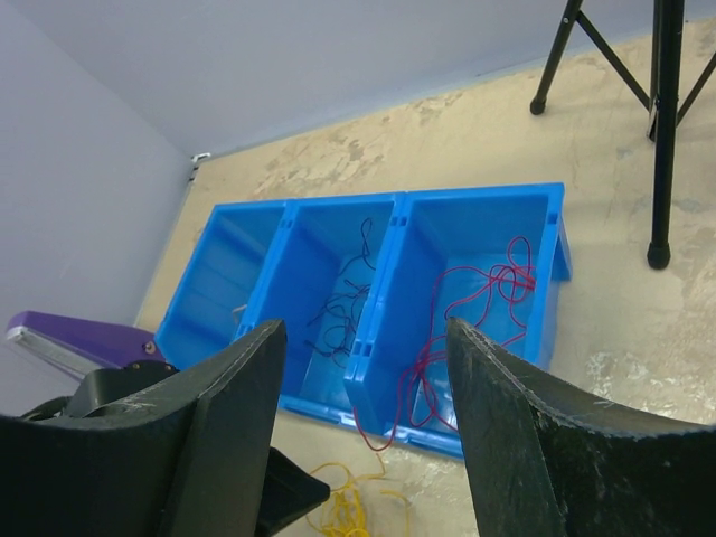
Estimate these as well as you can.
To get the black tripod at <662, 100> onto the blue bin at <455, 228>, is the required image direction down or up? Return JSON.
Answer:
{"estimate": "down"}
The black tripod at <662, 100> is the destination. Which way should the blue bin at <455, 228> be pushed: left or right? Return JSON.
Answer:
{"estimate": "right"}
